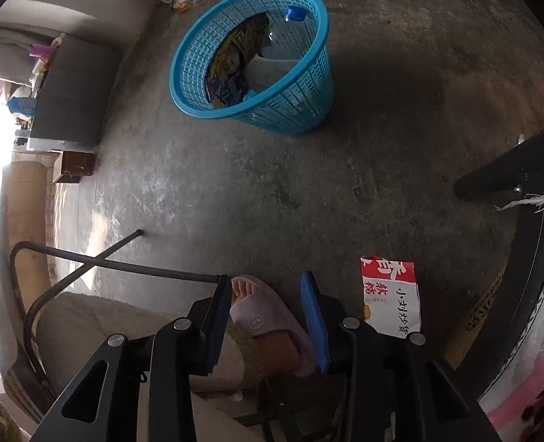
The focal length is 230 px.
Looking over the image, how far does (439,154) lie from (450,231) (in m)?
0.135

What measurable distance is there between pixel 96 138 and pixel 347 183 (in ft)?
3.813

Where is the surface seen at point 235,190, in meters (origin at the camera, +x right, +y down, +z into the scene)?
(-0.080, -0.067, 0.490)

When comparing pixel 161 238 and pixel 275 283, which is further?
pixel 161 238

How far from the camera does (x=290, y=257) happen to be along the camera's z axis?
440mm

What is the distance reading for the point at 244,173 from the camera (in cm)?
47.7

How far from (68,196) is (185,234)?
4.339 feet

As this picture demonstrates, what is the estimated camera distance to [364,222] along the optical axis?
1.237ft

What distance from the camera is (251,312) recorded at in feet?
1.331

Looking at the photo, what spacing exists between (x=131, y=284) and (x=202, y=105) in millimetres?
722

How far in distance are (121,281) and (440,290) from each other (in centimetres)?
100.8

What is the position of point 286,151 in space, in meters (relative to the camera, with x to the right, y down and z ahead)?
(0.028, -0.136, 0.434)

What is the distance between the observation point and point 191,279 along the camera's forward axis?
480 millimetres

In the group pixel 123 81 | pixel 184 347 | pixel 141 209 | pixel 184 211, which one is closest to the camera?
pixel 184 347

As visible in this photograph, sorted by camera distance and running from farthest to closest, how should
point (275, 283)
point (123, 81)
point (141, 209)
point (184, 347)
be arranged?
1. point (123, 81)
2. point (141, 209)
3. point (275, 283)
4. point (184, 347)

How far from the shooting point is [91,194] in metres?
0.877

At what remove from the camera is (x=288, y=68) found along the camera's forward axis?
0.970ft

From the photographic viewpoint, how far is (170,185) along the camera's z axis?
586mm

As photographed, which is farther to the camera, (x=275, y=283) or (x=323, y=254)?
(x=275, y=283)

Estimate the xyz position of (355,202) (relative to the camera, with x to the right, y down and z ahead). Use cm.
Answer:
(14.6, -3.3, 38.2)

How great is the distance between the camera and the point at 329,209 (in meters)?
0.404

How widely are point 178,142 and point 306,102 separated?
415 mm
